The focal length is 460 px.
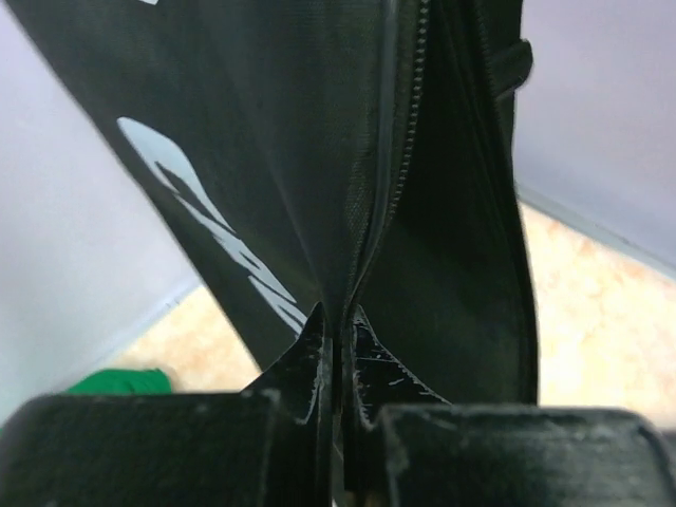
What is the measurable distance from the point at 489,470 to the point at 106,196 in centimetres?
53.7

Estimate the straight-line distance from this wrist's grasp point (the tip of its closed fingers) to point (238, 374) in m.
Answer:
0.464

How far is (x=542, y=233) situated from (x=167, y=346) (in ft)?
1.812

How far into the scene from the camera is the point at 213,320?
24.48 inches

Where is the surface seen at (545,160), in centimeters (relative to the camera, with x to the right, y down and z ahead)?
(32.5, -14.6, 71.0)

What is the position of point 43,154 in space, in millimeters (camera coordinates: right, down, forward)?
(-273, -92, 421)

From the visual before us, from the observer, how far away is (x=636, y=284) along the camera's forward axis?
0.613 metres

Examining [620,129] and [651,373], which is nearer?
[651,373]

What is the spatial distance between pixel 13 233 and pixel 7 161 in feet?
0.250

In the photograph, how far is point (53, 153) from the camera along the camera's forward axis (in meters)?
0.427

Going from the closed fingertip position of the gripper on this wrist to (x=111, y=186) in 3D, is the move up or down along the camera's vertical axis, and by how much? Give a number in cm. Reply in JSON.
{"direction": "up", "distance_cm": 9.2}

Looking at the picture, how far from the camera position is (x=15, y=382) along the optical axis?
0.535 meters

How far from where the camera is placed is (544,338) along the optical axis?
1.897ft

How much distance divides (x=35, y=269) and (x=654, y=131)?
744 mm

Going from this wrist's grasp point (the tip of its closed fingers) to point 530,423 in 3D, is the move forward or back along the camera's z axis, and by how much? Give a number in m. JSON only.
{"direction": "back", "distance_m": 0.117}

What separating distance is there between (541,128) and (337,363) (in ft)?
2.280

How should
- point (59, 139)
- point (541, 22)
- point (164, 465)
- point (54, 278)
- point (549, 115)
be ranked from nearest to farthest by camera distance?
point (164, 465)
point (59, 139)
point (54, 278)
point (541, 22)
point (549, 115)

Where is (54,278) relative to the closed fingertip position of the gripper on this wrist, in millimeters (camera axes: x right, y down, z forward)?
(-313, 8, 350)

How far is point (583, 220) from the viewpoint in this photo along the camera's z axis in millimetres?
686

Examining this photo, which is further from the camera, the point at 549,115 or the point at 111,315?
the point at 549,115

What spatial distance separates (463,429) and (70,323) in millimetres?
619

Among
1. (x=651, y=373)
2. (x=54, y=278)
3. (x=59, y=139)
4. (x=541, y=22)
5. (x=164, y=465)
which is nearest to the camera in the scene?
(x=164, y=465)

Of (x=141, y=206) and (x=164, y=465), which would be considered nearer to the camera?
(x=164, y=465)

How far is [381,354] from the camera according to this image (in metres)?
0.098

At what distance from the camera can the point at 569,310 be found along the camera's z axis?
59.8 cm

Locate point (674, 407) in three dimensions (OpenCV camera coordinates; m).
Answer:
(0.390, 0.178, 0.521)

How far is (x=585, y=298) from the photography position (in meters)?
0.606
